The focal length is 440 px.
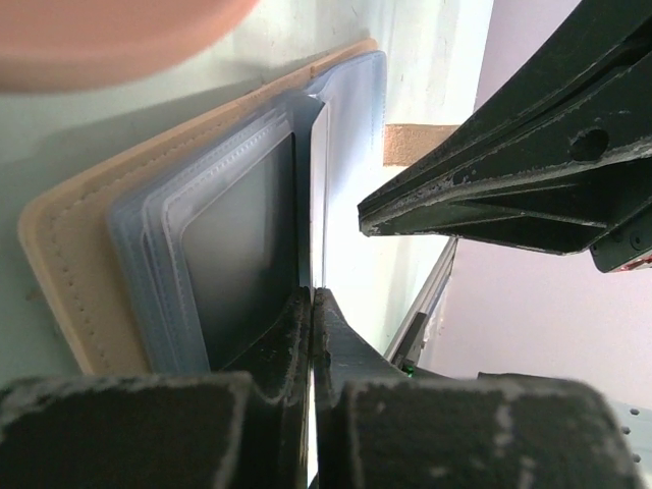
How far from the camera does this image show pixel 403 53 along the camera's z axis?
0.226 m

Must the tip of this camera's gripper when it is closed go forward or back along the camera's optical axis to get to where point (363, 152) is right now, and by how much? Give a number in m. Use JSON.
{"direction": "forward", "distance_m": 0.028}

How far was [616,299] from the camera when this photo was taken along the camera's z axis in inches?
23.51

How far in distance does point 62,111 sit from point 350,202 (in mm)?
124

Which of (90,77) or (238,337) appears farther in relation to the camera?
(238,337)

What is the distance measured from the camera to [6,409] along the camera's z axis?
3.2 centimetres

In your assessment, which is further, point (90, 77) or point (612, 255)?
point (612, 255)

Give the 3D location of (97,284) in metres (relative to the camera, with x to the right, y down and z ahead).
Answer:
(-0.040, 0.007, 0.075)

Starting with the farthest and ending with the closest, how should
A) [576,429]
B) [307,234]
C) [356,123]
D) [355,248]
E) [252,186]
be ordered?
[355,248], [356,123], [307,234], [252,186], [576,429]

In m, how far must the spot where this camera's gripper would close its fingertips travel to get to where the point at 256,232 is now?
0.046

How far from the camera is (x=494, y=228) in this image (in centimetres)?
16.2

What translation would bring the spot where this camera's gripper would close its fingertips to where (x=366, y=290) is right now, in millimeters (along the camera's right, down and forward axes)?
(29, 10, 115)

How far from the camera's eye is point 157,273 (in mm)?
77

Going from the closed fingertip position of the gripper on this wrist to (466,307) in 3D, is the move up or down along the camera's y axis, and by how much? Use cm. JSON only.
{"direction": "down", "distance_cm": 8.1}

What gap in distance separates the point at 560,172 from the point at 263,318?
0.090 metres

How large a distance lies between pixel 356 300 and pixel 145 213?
0.603ft

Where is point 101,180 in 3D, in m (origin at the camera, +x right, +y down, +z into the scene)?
(-0.038, -0.011, 0.072)

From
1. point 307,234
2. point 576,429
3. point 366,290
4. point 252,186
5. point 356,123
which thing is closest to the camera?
point 576,429

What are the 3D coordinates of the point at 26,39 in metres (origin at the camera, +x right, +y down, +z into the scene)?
(-0.044, -0.030, 0.063)

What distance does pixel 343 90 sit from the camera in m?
0.148

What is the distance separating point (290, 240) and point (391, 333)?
26.2 centimetres

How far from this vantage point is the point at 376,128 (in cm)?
18.7

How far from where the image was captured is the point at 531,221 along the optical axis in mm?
161

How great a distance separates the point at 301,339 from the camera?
0.324ft

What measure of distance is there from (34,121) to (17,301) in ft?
0.095

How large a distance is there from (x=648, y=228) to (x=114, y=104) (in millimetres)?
148

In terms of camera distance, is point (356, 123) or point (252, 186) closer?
point (252, 186)
